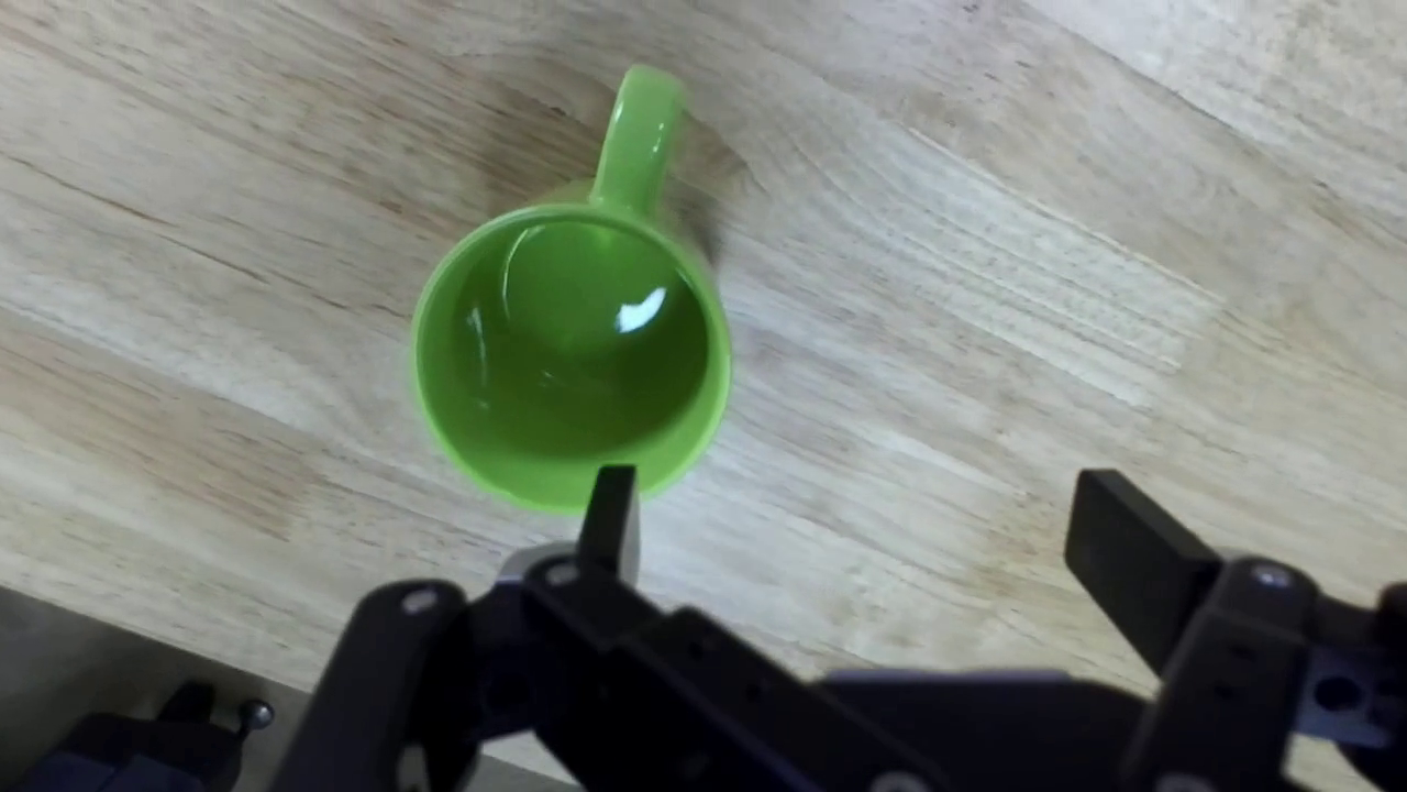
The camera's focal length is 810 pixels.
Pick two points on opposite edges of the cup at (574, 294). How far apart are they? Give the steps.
Physical size ≈ 7.7 cm
Edge pixels: (413, 325), (707, 270)
Size in the image = √((707 − 413)² + (325 − 270)²) = 299 px
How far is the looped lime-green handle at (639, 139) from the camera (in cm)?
20.9
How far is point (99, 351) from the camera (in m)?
0.304
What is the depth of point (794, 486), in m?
0.333
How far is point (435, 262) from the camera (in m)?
0.297
